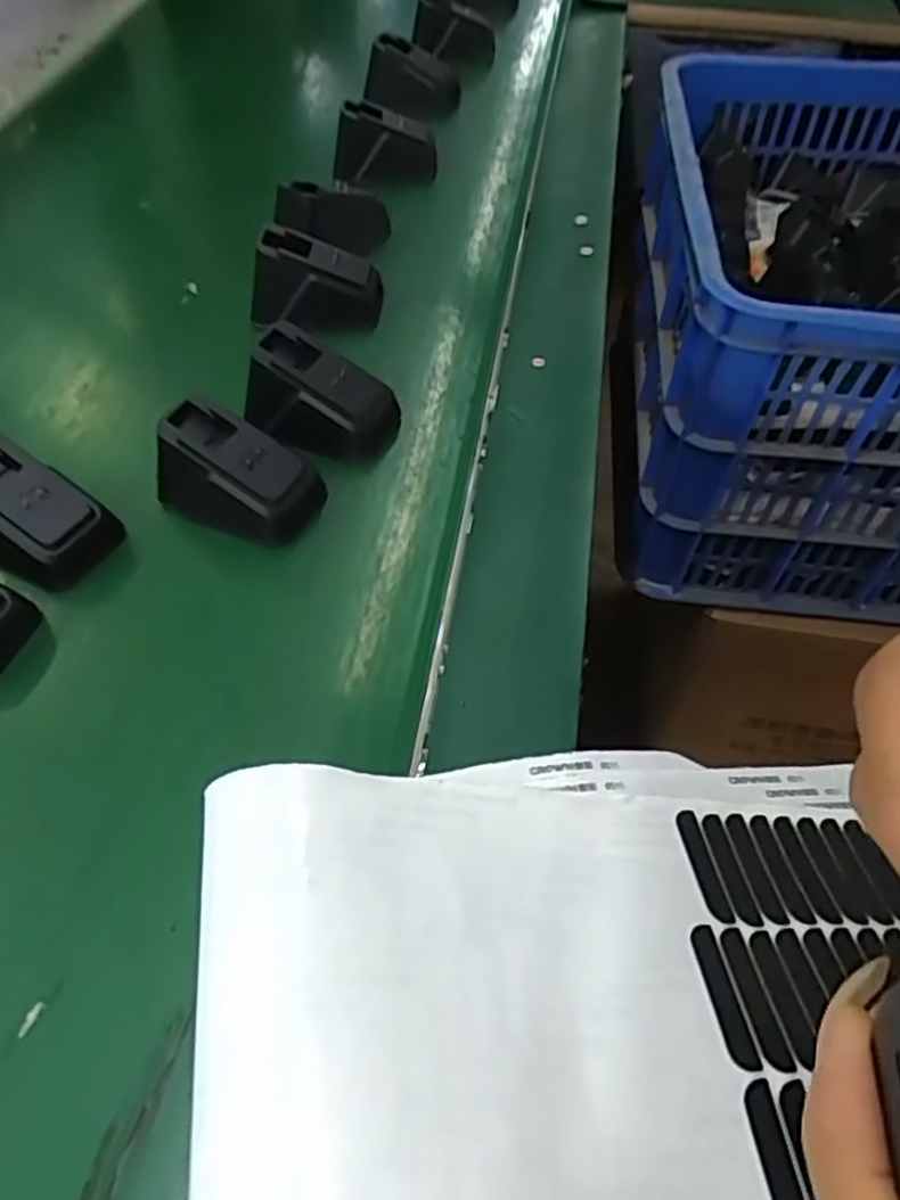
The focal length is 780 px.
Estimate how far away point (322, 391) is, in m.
0.341
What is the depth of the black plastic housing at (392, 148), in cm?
52.1
